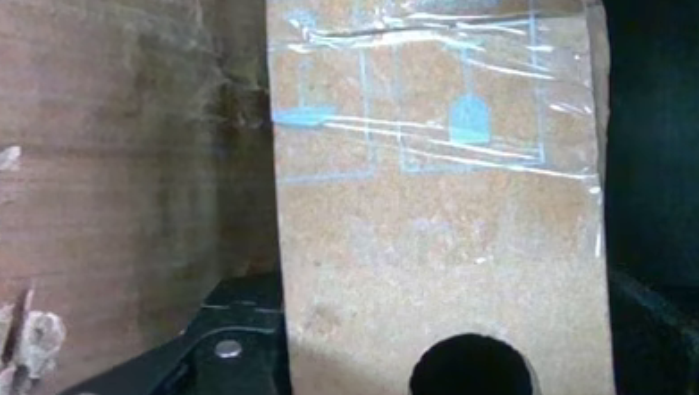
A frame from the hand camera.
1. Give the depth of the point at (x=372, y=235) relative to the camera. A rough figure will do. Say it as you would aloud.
five inches
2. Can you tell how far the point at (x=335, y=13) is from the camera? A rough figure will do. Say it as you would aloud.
five inches
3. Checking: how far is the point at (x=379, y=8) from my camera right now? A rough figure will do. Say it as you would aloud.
five inches
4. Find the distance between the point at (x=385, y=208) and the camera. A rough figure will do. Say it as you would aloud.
five inches
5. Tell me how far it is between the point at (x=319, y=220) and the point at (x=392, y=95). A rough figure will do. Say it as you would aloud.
one inch
